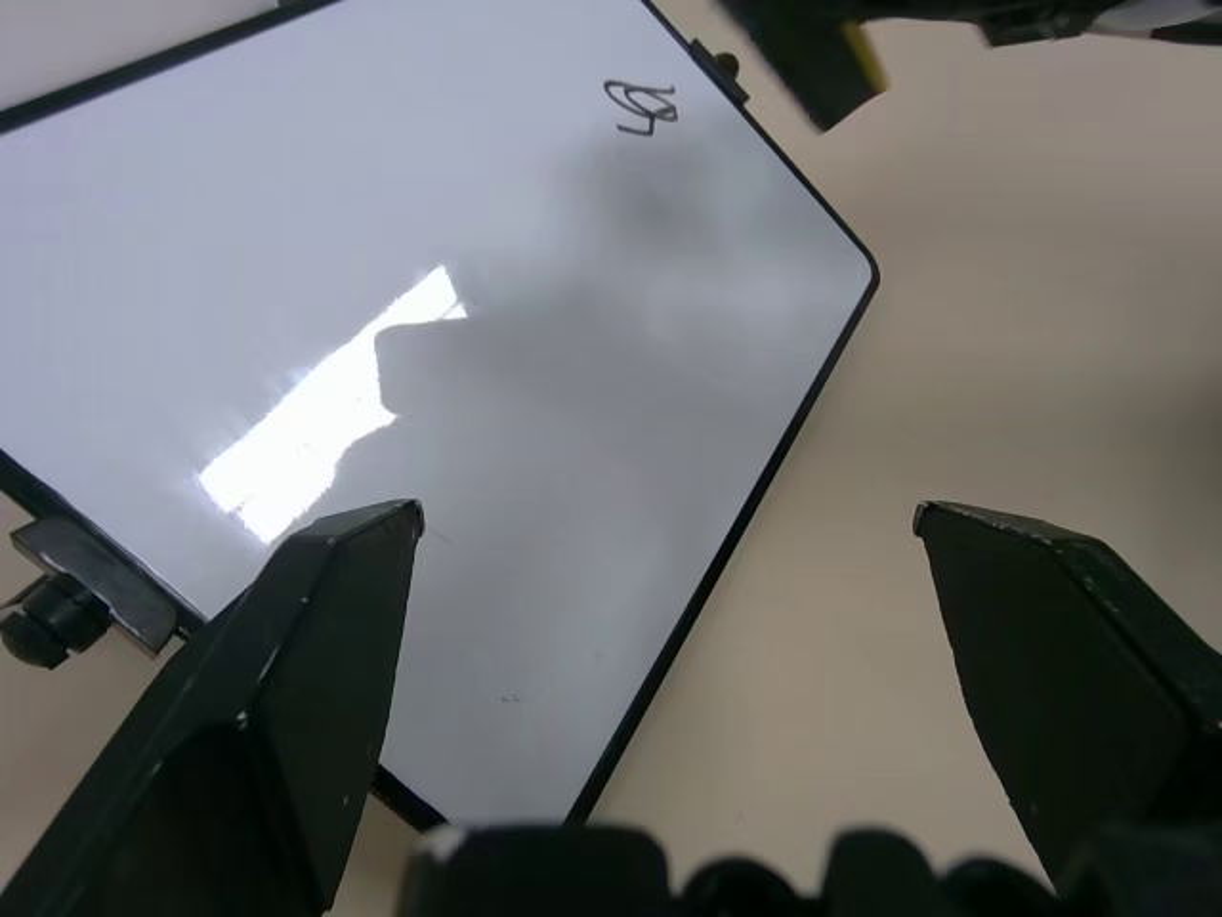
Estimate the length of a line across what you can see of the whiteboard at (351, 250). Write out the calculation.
Actual span ≈ 19.0 cm
Endpoints: (145, 80), (717, 554)
Span in the image = √((717 - 145)² + (554 - 80)²) = 743 px
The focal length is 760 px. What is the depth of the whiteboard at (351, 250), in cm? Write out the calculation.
Depth = focal length · actual span / span in the image = 760 · 19.0 / 743 = 19.4 cm
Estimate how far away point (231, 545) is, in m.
0.154
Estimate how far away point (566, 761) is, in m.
0.178
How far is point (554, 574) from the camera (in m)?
0.192
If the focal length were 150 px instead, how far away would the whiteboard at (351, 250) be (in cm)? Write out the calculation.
Depth = focal length · actual span / span in the image = 150 · 19.0 / 743 = 3.8 cm
